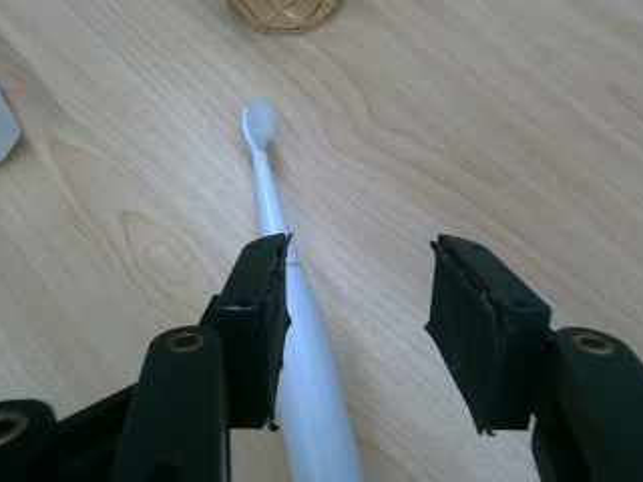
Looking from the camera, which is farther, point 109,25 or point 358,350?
point 109,25

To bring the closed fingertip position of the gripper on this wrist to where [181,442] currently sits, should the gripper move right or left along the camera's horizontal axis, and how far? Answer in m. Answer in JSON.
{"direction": "left", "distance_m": 0.025}

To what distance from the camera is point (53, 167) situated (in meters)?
0.207

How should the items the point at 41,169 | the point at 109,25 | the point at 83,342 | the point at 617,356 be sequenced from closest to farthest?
the point at 617,356
the point at 83,342
the point at 41,169
the point at 109,25

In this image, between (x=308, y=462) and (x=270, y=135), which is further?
(x=270, y=135)

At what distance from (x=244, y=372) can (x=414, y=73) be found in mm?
201

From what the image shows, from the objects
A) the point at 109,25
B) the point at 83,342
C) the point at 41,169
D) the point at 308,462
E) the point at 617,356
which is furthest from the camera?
the point at 109,25

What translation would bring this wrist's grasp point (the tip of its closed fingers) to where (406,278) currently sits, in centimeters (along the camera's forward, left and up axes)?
(7.9, -2.8, -1.0)

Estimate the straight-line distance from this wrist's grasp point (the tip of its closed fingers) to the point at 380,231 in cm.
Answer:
8.9

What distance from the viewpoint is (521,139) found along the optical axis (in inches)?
8.51

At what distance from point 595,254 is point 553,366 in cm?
15.8

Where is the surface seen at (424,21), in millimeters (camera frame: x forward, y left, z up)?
(241, -57, 122)

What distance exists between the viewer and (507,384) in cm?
7.1

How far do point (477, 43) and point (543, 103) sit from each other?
4.9cm

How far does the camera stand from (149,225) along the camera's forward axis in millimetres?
198

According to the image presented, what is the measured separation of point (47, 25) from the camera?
23.6cm

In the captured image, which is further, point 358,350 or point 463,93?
point 463,93

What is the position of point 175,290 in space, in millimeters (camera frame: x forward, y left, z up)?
(189, 63, -21)

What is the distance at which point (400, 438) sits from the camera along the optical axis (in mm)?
170

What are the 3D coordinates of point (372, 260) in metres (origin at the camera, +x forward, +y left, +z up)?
(0.194, -0.023, -0.008)

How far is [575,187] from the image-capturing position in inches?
8.17

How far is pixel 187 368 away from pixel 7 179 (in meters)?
0.198

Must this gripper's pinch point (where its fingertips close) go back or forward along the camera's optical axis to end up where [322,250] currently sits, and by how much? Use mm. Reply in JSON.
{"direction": "forward", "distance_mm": 83}

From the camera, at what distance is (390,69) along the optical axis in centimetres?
23.0

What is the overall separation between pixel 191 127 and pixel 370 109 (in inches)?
3.53

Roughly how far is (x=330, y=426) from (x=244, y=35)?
200 mm

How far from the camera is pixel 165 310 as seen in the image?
18.6cm
